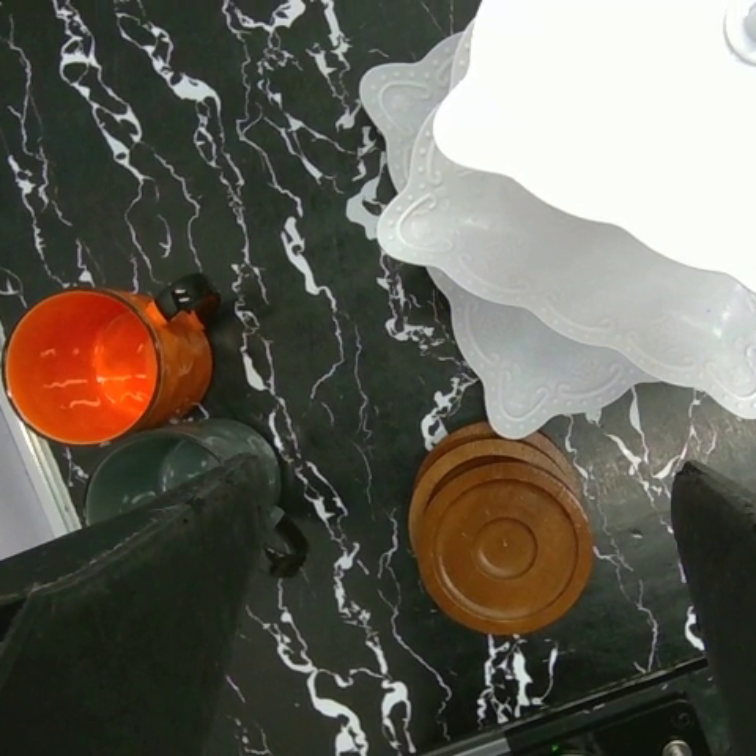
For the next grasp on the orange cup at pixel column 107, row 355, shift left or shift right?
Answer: Left
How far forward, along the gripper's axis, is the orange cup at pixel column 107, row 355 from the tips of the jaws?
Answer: About 21.5 centimetres
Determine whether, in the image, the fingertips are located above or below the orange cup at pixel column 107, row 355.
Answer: Below
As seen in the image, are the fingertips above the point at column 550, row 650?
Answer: Yes
